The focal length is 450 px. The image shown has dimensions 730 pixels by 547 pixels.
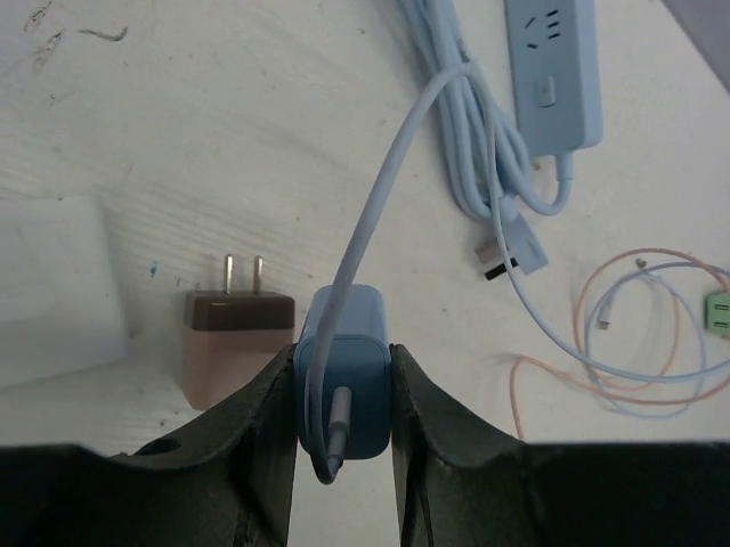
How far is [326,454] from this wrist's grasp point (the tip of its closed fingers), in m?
0.04

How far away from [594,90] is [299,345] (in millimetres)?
247

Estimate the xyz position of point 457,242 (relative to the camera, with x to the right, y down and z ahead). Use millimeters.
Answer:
(51, -21, 267)

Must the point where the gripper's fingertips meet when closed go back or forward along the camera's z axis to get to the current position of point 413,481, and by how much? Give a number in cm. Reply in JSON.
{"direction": "back", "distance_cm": 5.6}

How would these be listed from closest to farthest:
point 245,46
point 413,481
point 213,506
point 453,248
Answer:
point 213,506, point 413,481, point 245,46, point 453,248

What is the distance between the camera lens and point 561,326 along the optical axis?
0.33m

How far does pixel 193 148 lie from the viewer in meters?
0.18

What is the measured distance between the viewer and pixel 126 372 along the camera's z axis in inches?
6.87

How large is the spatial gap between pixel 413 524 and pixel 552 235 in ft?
0.87

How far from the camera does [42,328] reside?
0.442ft

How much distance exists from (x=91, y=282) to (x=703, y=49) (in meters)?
0.56

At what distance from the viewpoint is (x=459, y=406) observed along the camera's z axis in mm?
92

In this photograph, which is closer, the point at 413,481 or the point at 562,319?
the point at 413,481

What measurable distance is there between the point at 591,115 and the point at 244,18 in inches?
7.92

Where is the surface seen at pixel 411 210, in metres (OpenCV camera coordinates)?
(0.022, -0.037, 0.247)

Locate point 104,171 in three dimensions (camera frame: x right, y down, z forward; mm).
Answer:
(-102, -40, 168)

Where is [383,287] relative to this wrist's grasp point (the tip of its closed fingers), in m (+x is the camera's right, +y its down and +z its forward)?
(0.014, -0.019, 0.092)

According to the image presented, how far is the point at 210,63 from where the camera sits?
187 millimetres

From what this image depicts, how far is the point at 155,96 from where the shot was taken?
0.18m

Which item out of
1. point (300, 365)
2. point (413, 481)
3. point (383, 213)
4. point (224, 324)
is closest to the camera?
point (413, 481)

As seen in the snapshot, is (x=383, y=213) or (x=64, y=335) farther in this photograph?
(x=383, y=213)

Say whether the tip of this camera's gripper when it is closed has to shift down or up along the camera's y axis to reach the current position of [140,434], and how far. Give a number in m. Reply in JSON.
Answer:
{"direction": "down", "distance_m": 0.039}

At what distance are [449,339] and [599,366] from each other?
0.540ft

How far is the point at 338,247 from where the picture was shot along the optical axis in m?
0.22

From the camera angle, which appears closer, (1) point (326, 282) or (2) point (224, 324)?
(2) point (224, 324)

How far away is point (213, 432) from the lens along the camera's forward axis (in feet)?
0.26

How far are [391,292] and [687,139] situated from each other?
37.3cm
